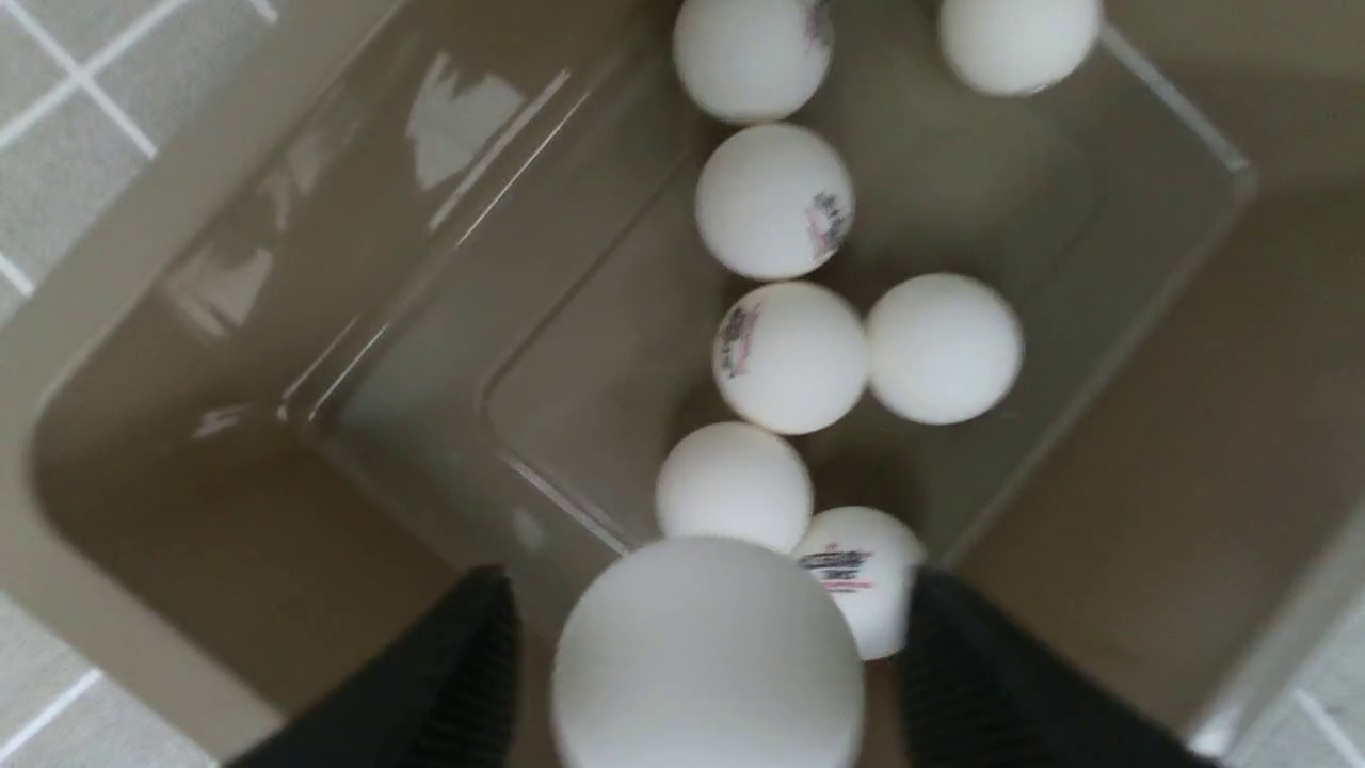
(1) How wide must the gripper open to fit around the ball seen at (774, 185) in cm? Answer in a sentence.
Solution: Side to side, the width of the ball seen at (774, 185) is about 4.1 cm.
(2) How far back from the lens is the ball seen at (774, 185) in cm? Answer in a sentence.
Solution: The distance from the camera to the ball seen at (774, 185) comes out to 23.7 cm.
